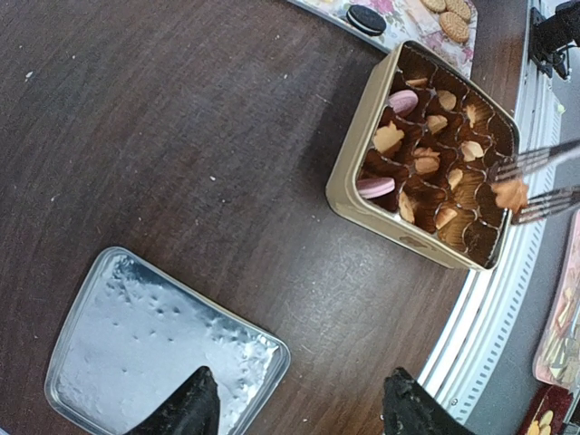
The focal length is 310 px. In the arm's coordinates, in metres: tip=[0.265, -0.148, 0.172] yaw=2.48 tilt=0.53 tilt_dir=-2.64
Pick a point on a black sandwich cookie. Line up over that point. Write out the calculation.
Black sandwich cookie: pixel (361, 17)
Going straight down, the gripper lands at: (256, 299)
Error right in the picture ~ 0.096 m
Error up in the picture ~ 0.279 m
Picture right, in the arm's axes = (cos(yaw), sin(yaw)) = (cos(2.48), sin(2.48)) = (-0.789, 0.614)
Picture up, in the arm's axes = (-sin(yaw), cos(yaw)) = (-0.614, -0.789)
Move = error right * picture right + error up * picture up = 0.096 * (-0.789, 0.614) + 0.279 * (-0.614, -0.789) = (-0.247, -0.161) m
Goal = tip + move = (0.265, -0.148) + (-0.247, -0.161) = (0.018, -0.309) m
Distance to move = sqrt((-0.247)**2 + (-0.161)**2) = 0.295 m
Already lined up (within 0.02 m)? 0.295 >= 0.02, so no
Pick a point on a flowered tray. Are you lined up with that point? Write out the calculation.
Flowered tray: pixel (410, 20)
Going straight down, the gripper lands at: (256, 299)
Error right in the picture ~ 0.180 m
Error up in the picture ~ 0.325 m
Picture right, in the arm's axes = (cos(yaw), sin(yaw)) = (cos(2.48), sin(2.48)) = (-0.789, 0.614)
Picture up, in the arm's axes = (-sin(yaw), cos(yaw)) = (-0.614, -0.789)
Move = error right * picture right + error up * picture up = 0.180 * (-0.789, 0.614) + 0.325 * (-0.614, -0.789) = (-0.342, -0.146) m
Goal = tip + move = (0.265, -0.148) + (-0.342, -0.146) = (-0.077, -0.294) m
Distance to move = sqrt((-0.342)**2 + (-0.146)**2) = 0.372 m
Lined up (within 0.02 m)? 0.372 >= 0.02, so no
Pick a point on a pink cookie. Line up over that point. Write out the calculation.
Pink cookie: pixel (403, 101)
Going straight down, the gripper lands at: (256, 299)
Error right in the picture ~ 0.128 m
Error up in the picture ~ 0.178 m
Picture right, in the arm's axes = (cos(yaw), sin(yaw)) = (cos(2.48), sin(2.48)) = (-0.789, 0.614)
Picture up, in the arm's axes = (-sin(yaw), cos(yaw)) = (-0.614, -0.789)
Move = error right * picture right + error up * picture up = 0.128 * (-0.789, 0.614) + 0.178 * (-0.614, -0.789) = (-0.210, -0.062) m
Goal = tip + move = (0.265, -0.148) + (-0.210, -0.062) = (0.055, -0.210) m
Distance to move = sqrt((-0.210)**2 + (-0.062)**2) = 0.219 m
Already lined up (within 0.02 m)? 0.219 >= 0.02, so no
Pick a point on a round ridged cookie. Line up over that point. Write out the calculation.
Round ridged cookie: pixel (454, 26)
Going straight down, the gripper lands at: (256, 299)
Error right in the picture ~ 0.250 m
Error up in the picture ~ 0.337 m
Picture right, in the arm's axes = (cos(yaw), sin(yaw)) = (cos(2.48), sin(2.48)) = (-0.789, 0.614)
Picture up, in the arm's axes = (-sin(yaw), cos(yaw)) = (-0.614, -0.789)
Move = error right * picture right + error up * picture up = 0.250 * (-0.789, 0.614) + 0.337 * (-0.614, -0.789) = (-0.404, -0.112) m
Goal = tip + move = (0.265, -0.148) + (-0.404, -0.112) = (-0.139, -0.260) m
Distance to move = sqrt((-0.404)**2 + (-0.112)**2) = 0.419 m
Already lined up (within 0.02 m)? 0.419 >= 0.02, so no
